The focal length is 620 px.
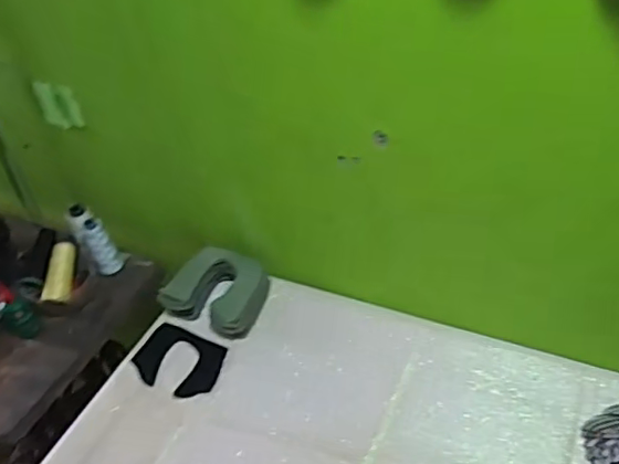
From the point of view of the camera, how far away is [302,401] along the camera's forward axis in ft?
3.134

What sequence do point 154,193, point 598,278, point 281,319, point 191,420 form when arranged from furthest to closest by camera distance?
1. point 154,193
2. point 281,319
3. point 191,420
4. point 598,278

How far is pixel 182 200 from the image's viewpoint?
3.720ft

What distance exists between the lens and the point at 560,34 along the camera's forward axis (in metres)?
0.610

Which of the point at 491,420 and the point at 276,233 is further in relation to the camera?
the point at 276,233

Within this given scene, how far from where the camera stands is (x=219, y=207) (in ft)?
3.660

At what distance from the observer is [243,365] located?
999 mm

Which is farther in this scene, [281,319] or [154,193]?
[154,193]

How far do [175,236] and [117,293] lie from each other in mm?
145

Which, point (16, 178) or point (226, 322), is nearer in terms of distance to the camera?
point (226, 322)

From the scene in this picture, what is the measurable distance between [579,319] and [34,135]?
99.0 centimetres

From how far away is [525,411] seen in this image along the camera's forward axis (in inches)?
33.99

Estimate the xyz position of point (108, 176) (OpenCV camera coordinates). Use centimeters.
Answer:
(-37.1, -10.3, 118.6)

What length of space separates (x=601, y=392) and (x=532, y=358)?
0.363 ft

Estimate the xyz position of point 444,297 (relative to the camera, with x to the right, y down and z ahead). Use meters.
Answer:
(0.225, 0.110, 1.006)

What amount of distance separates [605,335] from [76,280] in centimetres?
88.3

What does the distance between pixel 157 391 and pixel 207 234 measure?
12.23 inches

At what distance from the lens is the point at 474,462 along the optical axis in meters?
0.813

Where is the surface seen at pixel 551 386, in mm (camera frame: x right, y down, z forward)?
(361, 231, 889)

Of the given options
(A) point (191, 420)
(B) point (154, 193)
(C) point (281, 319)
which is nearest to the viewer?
(A) point (191, 420)

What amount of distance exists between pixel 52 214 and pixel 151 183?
276 millimetres

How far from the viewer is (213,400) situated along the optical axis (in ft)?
3.148

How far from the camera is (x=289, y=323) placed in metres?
1.041
